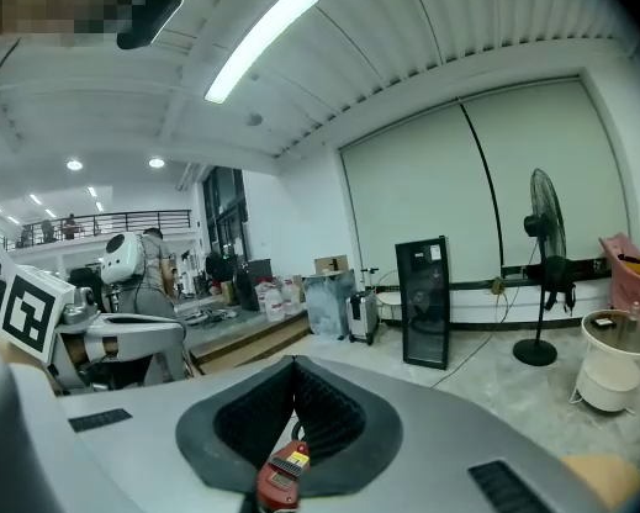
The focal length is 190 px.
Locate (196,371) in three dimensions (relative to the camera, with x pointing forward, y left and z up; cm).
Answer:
(155.3, 133.3, -128.1)

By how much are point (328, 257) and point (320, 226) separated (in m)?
0.502

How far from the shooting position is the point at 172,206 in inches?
233.36

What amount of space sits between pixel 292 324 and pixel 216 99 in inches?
112.19

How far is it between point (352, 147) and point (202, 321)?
139.84 inches

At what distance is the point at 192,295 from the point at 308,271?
5.070 m

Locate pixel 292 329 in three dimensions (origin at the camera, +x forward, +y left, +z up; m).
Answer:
(2.442, 0.364, -1.025)

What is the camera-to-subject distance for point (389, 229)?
2464mm

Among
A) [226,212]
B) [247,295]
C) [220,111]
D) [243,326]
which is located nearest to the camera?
[220,111]

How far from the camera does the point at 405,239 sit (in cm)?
235.3

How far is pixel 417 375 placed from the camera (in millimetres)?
1289

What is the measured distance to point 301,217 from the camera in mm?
3097

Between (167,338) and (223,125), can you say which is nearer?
(167,338)

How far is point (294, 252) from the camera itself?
3.293 metres

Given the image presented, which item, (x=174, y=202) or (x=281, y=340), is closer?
(x=281, y=340)

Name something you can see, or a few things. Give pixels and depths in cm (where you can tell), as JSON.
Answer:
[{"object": "standing fan", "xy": [541, 264]}, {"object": "black cabinet", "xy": [423, 301], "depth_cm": 138.7}]

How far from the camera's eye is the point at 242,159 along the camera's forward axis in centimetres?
257.7

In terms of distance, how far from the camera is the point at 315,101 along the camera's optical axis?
6.576 ft
